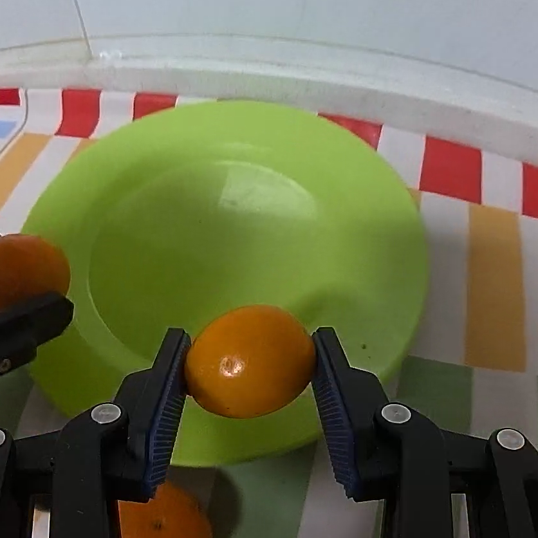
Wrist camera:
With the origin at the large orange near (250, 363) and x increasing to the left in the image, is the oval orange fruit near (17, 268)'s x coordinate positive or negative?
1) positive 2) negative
1)
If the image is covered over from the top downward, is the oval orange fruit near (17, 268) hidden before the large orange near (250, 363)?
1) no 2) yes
2)
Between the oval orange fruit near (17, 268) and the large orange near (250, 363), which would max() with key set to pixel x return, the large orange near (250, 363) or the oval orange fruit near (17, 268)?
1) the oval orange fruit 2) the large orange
2)
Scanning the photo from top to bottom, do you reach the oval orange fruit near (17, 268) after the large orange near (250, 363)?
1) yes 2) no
2)
